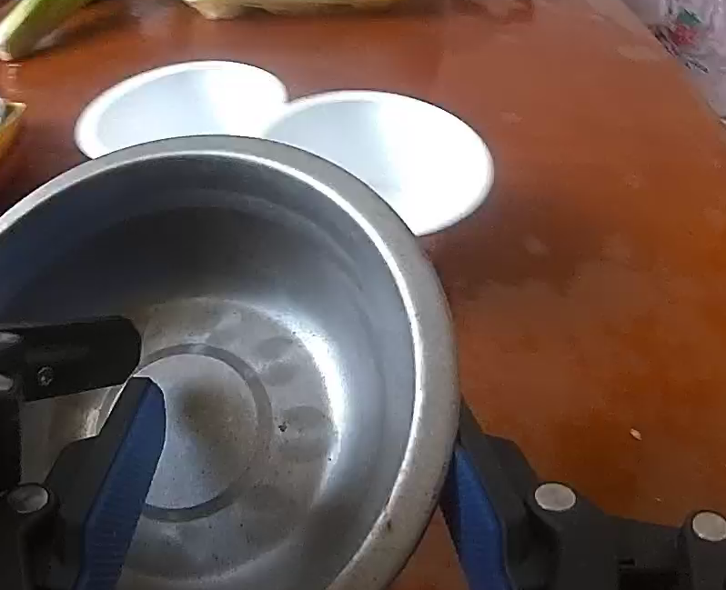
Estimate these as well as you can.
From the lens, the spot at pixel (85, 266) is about 6 in away.
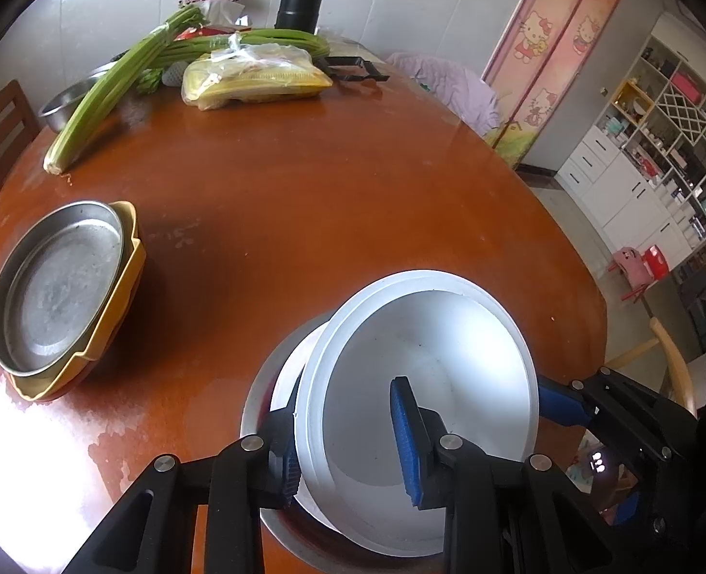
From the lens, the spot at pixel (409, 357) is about 6 in away.
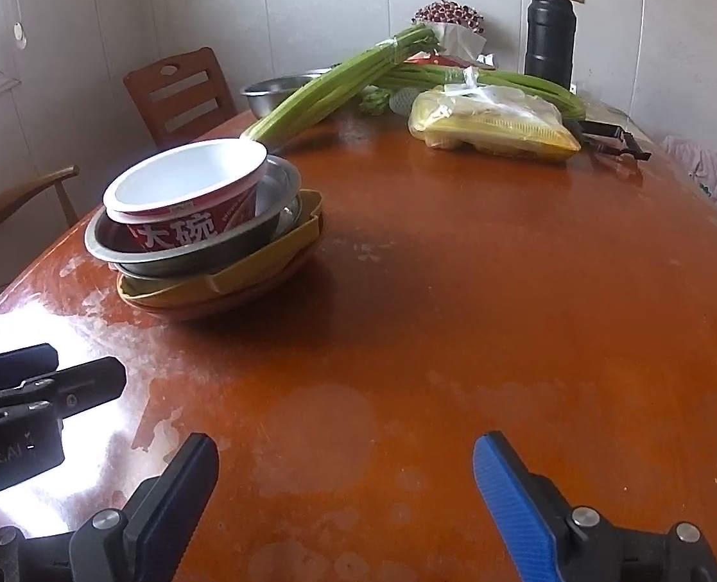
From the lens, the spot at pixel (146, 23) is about 41 in away.
